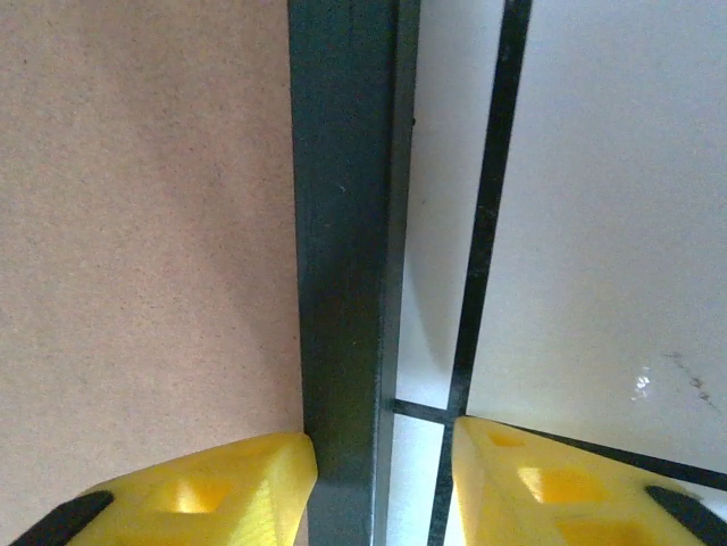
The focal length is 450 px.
Okay, the spot at column 696, row 295 versus the spot at column 231, row 357: which one's closer to the camera?
spot at column 696, row 295
Find the distance between the rail seen at column 341, row 228 and the camera. Give it in millimetres. Roughly is fine.
72
How far off is the spot at column 448, row 431 from whoever took this picture in millimetres? Roughly is fine.
95
what is distance of the spot at column 680, row 356 to the camera
Give it in millimetres. Roughly is fine.
75
Tell me how far into the scene the spot at column 440, row 414 sits, measured from the camera. Give it in millimetres. Roughly is fine.
94
Next: the spot at column 444, row 370 or the spot at column 66, row 311, which is closer to the camera?
spot at column 444, row 370
